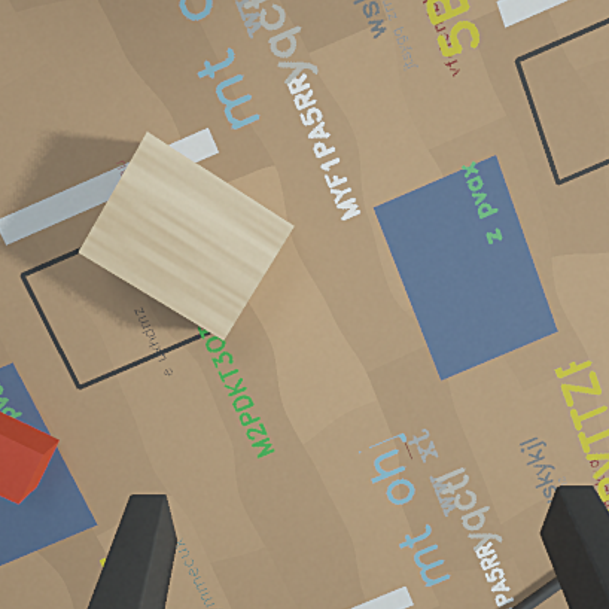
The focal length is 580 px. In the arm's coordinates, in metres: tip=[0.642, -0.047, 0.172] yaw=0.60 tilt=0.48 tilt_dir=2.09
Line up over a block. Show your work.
Block: pixel (185, 237)
Going straight down, the gripper lands at: (315, 366)
Offset right in the image ≈ -0.048 m
Offset up in the image ≈ 0.055 m
Image right, in the arm's axes = (cos(yaw), sin(yaw)) = (cos(0.60), sin(0.60)) = (0.825, 0.565)
Image up, in the arm's axes = (-sin(yaw), cos(yaw)) = (-0.565, 0.825)
Move = offset right × image right + offset up × image up = -0.048 × (0.825, 0.565) + 0.055 × (-0.565, 0.825) = (-0.071, 0.018) m
Target = tip + move = (0.642, -0.047) + (-0.071, 0.018) = (0.571, -0.029) m
Length of the move = √((-0.071)² + 0.018²) = 0.073 m
Lined up to begin with (within 0.02 m)? 0.073 ≥ 0.02, so no
